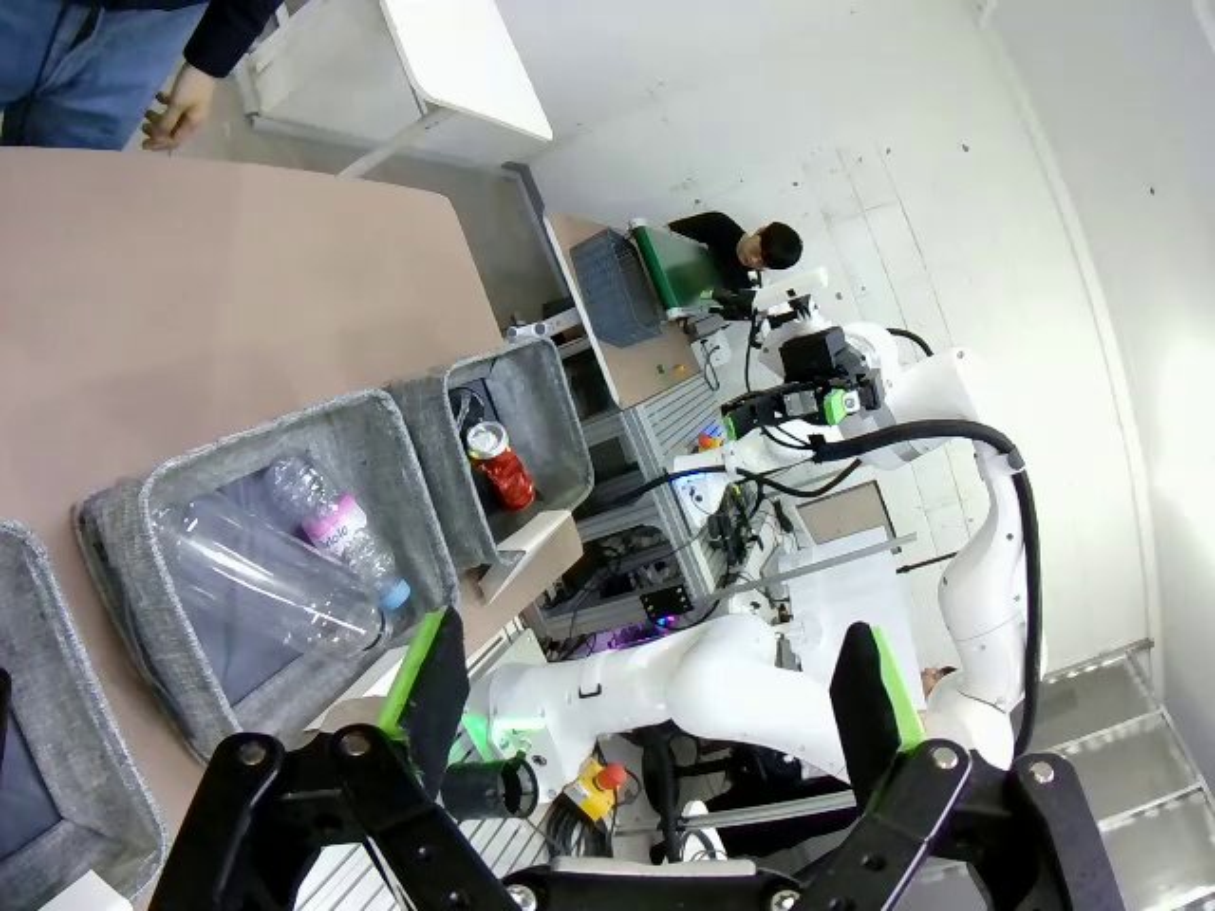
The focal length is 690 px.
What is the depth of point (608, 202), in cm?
304.2
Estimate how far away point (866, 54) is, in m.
2.378
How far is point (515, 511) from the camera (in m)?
0.871
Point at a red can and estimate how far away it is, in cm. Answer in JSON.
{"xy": [490, 454], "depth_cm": 78.4}
